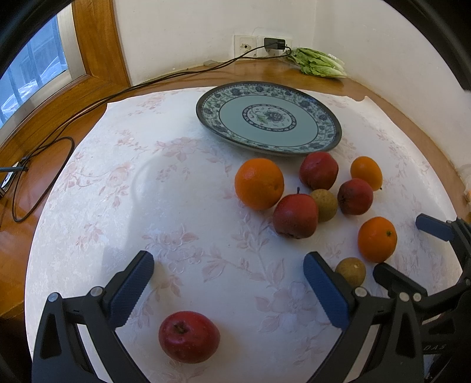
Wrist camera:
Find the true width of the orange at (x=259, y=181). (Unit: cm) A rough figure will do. 3 centimeters
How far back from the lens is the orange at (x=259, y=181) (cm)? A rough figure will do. 11 centimeters
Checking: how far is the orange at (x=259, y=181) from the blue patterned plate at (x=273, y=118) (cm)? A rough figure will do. 13 centimeters
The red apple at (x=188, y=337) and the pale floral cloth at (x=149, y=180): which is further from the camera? The pale floral cloth
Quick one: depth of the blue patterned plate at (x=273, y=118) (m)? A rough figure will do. 0.20 meters
